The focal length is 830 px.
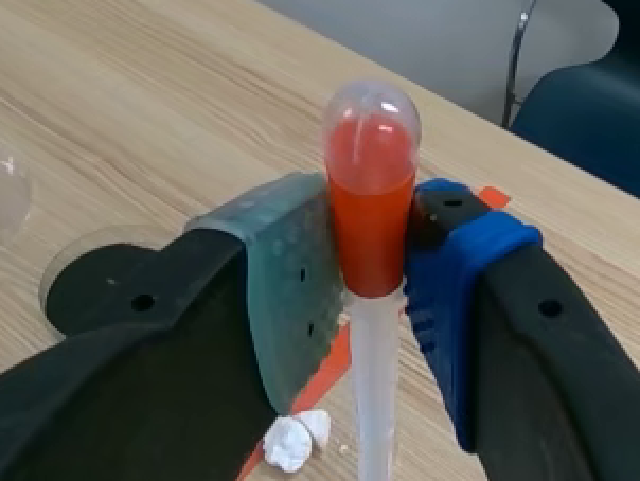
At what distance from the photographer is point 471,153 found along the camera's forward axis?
0.585 m

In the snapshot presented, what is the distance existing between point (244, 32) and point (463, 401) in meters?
0.596

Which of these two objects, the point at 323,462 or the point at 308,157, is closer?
the point at 323,462

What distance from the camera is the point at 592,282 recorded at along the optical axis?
1.664 ft

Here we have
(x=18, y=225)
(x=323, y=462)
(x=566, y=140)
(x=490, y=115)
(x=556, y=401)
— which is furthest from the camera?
(x=490, y=115)

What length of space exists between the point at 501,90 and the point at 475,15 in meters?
0.152

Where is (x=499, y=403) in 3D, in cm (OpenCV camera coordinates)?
(1.9, 1.8, 8.9)

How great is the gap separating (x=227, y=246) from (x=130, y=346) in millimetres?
20

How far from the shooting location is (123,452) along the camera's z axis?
3.15 inches

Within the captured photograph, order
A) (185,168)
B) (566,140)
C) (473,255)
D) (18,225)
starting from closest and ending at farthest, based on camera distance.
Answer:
(473,255) < (18,225) < (185,168) < (566,140)

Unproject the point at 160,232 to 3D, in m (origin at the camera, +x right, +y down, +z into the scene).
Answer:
(-0.093, -0.006, 0.513)

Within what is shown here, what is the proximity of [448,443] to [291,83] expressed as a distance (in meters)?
0.308

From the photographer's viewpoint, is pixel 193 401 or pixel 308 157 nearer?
pixel 193 401

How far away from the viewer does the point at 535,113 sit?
1117mm

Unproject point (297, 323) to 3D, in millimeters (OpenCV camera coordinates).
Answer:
(-3, 11, 112)

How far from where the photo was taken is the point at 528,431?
0.261 ft

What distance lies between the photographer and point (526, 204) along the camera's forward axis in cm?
55.1

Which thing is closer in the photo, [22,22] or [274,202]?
[274,202]

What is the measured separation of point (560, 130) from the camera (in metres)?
1.086

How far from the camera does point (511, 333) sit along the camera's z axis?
82 mm

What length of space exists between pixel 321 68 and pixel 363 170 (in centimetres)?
54.5

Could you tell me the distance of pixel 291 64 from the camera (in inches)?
25.13
